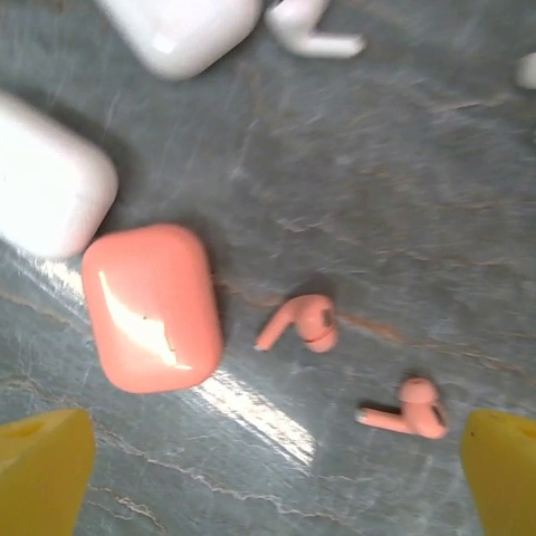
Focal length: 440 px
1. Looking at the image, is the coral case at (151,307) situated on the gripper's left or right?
Relative to the gripper, the coral case at (151,307) is on the left.
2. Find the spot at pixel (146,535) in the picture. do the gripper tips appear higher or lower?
In the picture, the gripper tips appear higher than the spot at pixel (146,535).
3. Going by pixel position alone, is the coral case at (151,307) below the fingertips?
No.
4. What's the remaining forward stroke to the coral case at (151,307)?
In the pointing direction, the distance still to close between the jaws and the coral case at (151,307) is 5.9 cm.
